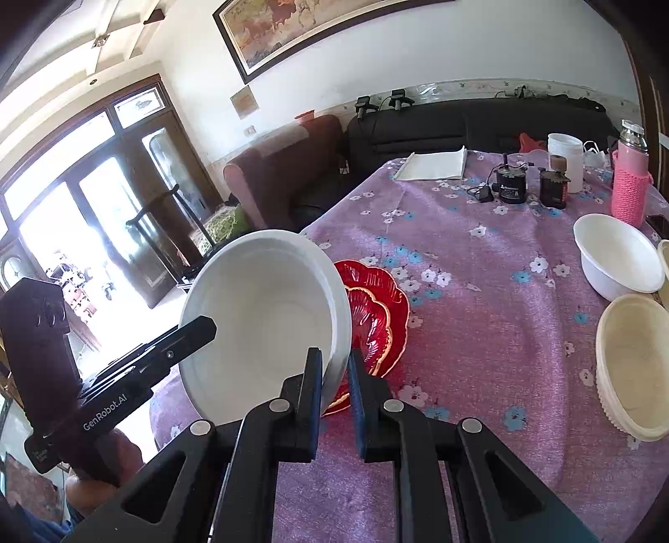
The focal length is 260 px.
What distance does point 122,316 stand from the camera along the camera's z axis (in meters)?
2.516

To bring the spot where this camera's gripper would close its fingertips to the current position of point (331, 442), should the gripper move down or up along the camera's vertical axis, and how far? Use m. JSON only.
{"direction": "down", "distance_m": 0.099}

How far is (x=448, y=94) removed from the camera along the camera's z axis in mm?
1148

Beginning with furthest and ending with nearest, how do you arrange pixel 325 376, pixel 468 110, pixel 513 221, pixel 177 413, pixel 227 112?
pixel 227 112, pixel 468 110, pixel 513 221, pixel 177 413, pixel 325 376

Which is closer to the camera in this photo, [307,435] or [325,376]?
[307,435]

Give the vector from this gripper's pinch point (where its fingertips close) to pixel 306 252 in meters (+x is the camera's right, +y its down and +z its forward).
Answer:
(-0.014, -0.057, 0.013)

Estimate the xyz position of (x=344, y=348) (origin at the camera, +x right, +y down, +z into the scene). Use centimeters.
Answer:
(0.6, 2.8, 11.8)

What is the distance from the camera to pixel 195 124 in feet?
7.920

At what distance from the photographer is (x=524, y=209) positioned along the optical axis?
1.079ft

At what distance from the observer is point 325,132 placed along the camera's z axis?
1565mm

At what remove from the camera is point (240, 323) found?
17.9 centimetres

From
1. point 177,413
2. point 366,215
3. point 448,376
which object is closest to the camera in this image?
point 448,376

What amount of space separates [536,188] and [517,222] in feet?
0.445

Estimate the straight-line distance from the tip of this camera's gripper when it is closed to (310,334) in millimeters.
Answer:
35

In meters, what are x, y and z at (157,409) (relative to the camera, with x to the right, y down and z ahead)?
(-0.252, 0.176, 0.280)

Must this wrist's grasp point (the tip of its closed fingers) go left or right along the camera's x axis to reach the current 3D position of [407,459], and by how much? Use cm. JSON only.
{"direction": "right", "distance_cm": 1.9}

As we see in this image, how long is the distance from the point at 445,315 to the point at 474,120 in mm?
1400

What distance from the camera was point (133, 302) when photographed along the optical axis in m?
2.647

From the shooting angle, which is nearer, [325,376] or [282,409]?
[282,409]

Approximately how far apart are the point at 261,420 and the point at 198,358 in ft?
0.385

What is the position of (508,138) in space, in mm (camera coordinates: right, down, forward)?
(948, -801, 943)

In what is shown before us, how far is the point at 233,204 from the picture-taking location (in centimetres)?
254.4

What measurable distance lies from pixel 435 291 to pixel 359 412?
0.792 feet

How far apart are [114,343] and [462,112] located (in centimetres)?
381.4

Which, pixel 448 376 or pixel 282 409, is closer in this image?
pixel 282 409

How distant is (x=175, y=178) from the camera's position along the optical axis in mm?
2557

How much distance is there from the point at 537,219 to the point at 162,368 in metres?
0.490
